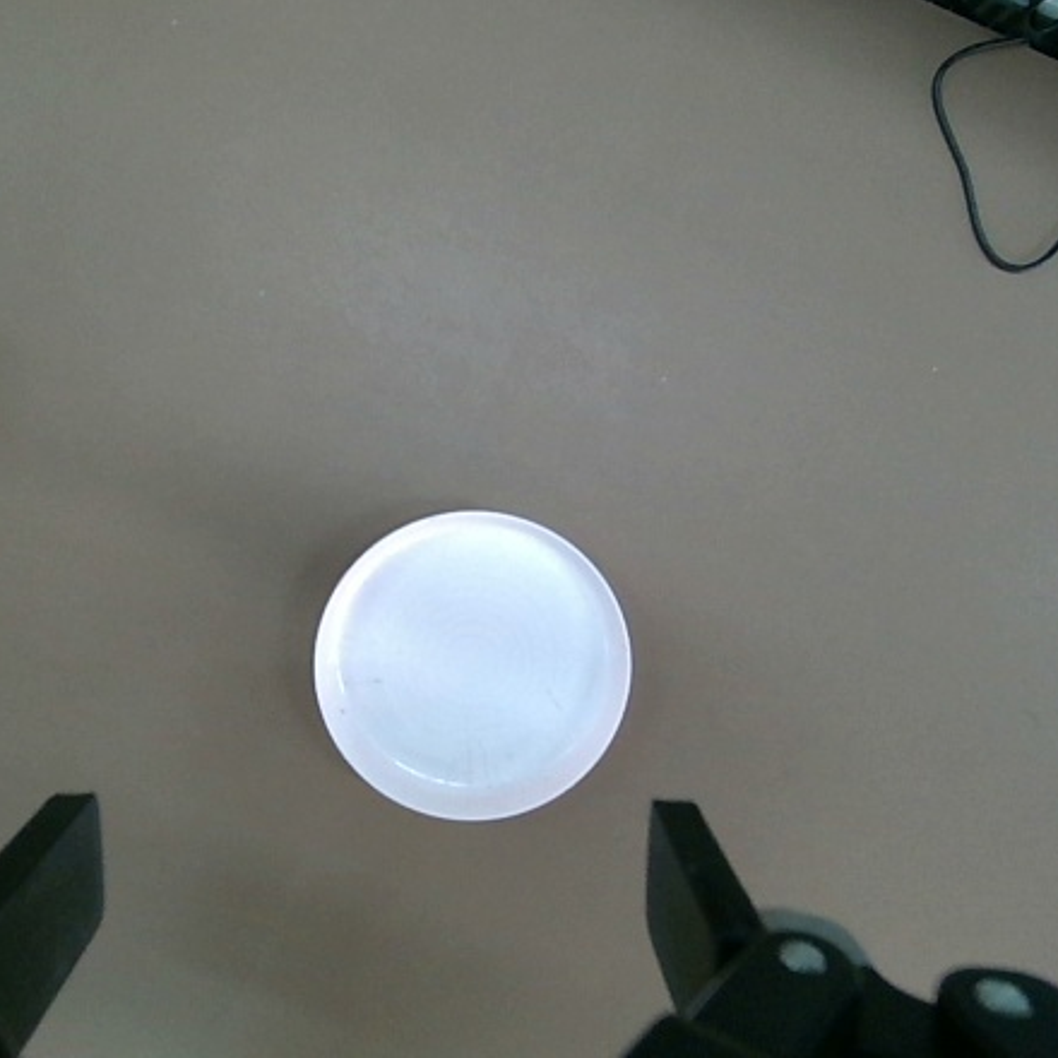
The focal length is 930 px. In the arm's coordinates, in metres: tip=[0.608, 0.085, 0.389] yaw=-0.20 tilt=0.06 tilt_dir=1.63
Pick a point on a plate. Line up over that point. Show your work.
Plate: at (470, 664)
Spot straight below the gripper: (432, 549)
Error right in the picture ≈ 0.021 m
Error up in the picture ≈ -0.069 m
Picture right, in the arm's axes = (cos(yaw), sin(yaw)) = (cos(-0.20), sin(-0.20)) = (0.980, -0.199)
Picture up, in the arm's axes = (-sin(yaw), cos(yaw)) = (0.199, 0.980)
Move = error right * picture right + error up * picture up = 0.021 * (0.980, -0.199) + (-0.069) * (0.199, 0.980) = (0.007, -0.072) m
New position = tip + move = (0.608, 0.085) + (0.007, -0.072) = (0.615, 0.013) m
Length of the move = sqrt(0.007^2 + (-0.072)^2) = 0.072 m
Already lined up (within 0.02 m)? 0.072 >= 0.02, so no
